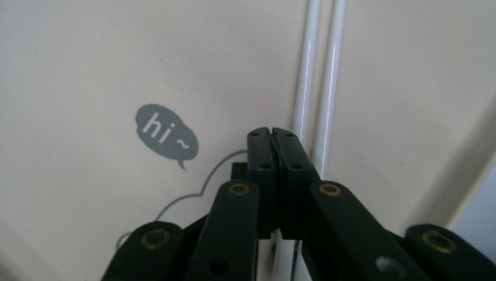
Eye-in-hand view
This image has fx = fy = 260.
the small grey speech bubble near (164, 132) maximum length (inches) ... 1.3
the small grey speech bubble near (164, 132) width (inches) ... 0.7
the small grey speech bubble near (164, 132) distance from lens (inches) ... 4.4
